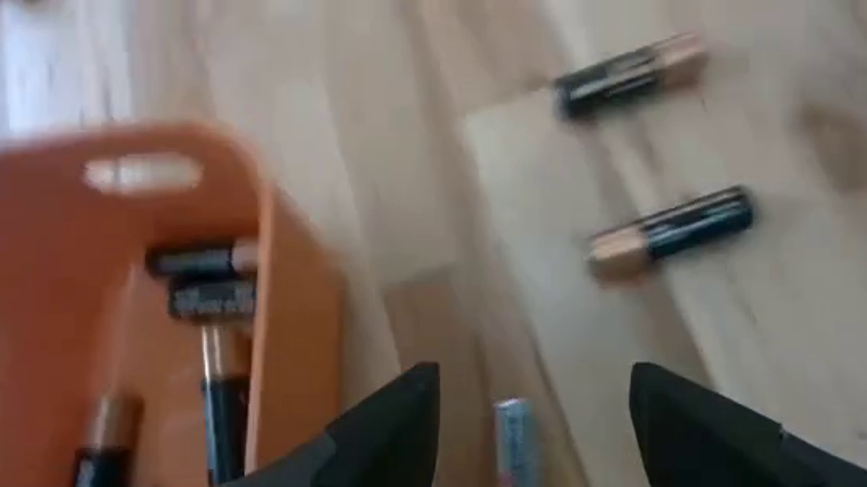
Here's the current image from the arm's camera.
Is the gripper to the left of the orange tray @ (85, 341) in the image? Return a boolean. -> false
Which horizontal and vertical shift centers the end effector on the silvery battery @ (515, 424)? -> 0 centimeters to the left, 3 centimeters down
For the Duracell battery @ (664, 65), what's the left/right correction for the gripper? -> 5 centimeters to the right
Where along the depth axis is the orange tray @ (85, 341), counting from the camera? -> about 17 centimeters
How far up or down in the gripper frame must the TCP shift to be aligned with the Duracell battery @ (664, 65)? -> 7 centimeters up
Determine if the end effector, advanced 8 centimeters along its pointing direction, would still be short of the silvery battery @ (515, 424). Return a boolean. -> false
